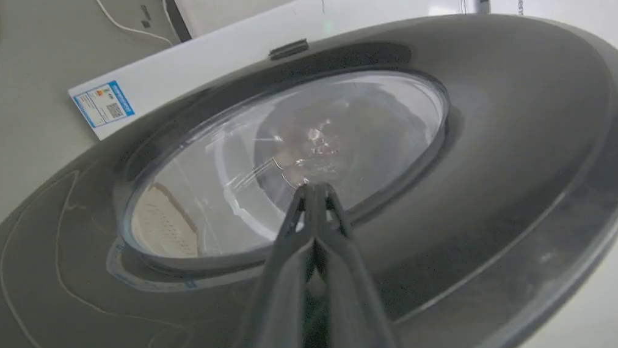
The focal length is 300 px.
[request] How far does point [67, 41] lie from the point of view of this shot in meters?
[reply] 0.636 m
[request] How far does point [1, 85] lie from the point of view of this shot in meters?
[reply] 0.498 m
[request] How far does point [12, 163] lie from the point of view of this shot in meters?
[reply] 0.484 m
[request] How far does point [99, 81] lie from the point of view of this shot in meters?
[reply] 0.681 m
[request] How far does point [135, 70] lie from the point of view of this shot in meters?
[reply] 0.674 m
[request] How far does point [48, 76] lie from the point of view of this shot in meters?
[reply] 0.579 m
